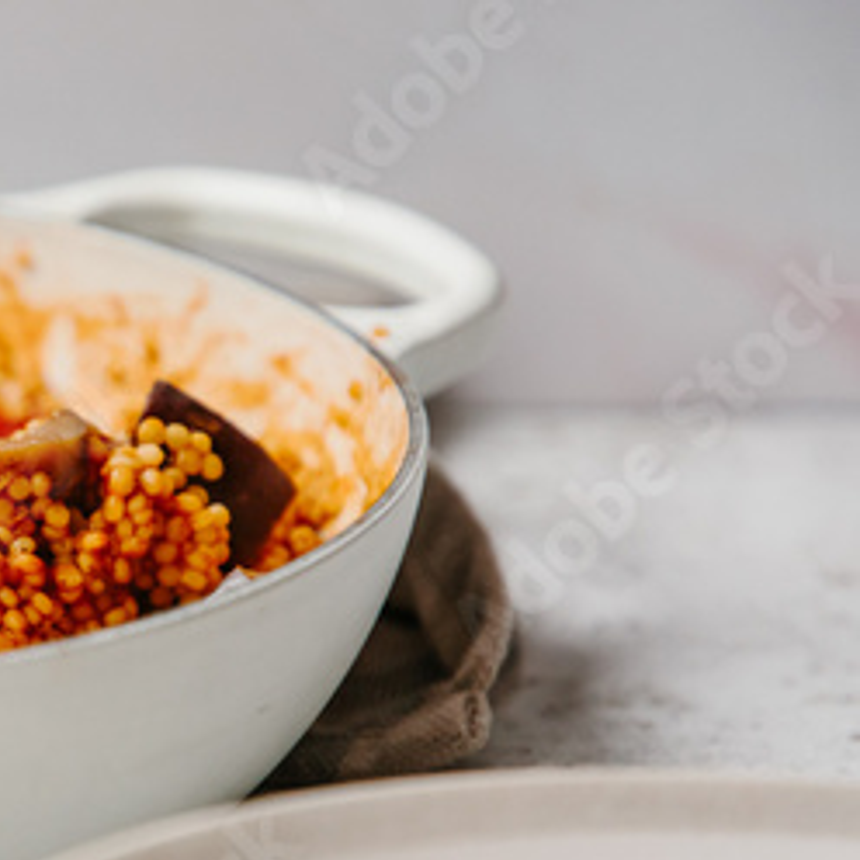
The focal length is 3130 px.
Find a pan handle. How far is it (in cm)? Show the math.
Position in the image: (320, 241)
Endpoints: (5, 195), (494, 313)
Span in the image = √((494 - 5)² + (313 - 195)²) = 503 px
Real span ≈ 10.5 cm
Depth = focal length × real span / span in the image = 3130 × 10.5 / 503 = 65.3 cm
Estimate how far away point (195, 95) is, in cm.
76.9
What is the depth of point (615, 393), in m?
0.81
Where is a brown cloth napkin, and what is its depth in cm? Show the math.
Position in the image: (417, 660)
Endpoints: (358, 778), (483, 528)
Span in the image = √((483 - 358)² + (778 - 528)²) = 280 px
Real span ≈ 5.4 cm
Depth = focal length × real span / span in the image = 3130 × 5.4 / 280 = 60.4 cm
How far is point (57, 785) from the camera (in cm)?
48.8
